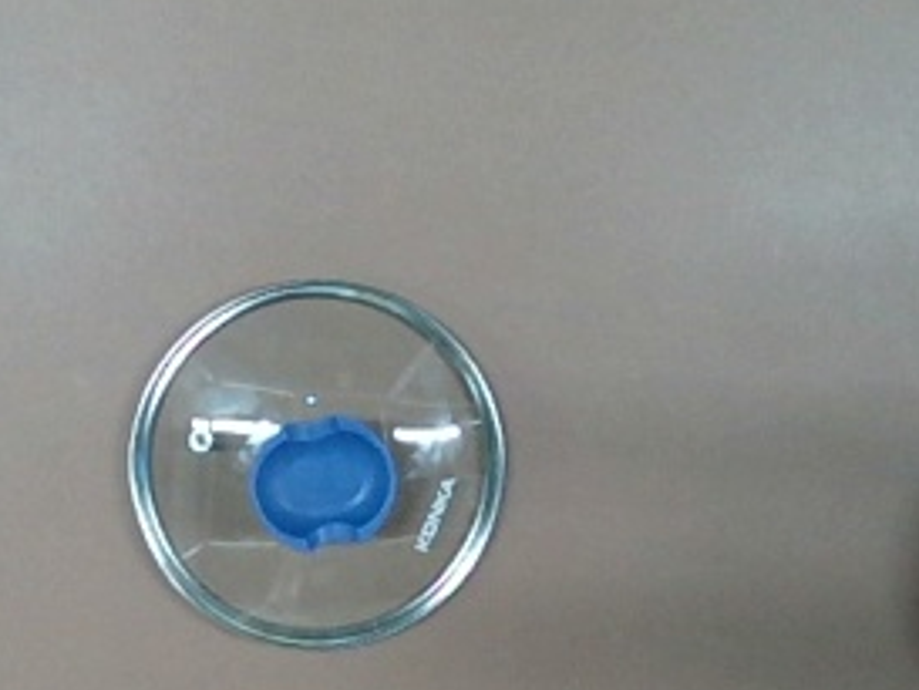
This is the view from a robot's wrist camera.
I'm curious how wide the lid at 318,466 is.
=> Approx. 17.3 centimeters.
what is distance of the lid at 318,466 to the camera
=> Approx. 56.4 centimeters.
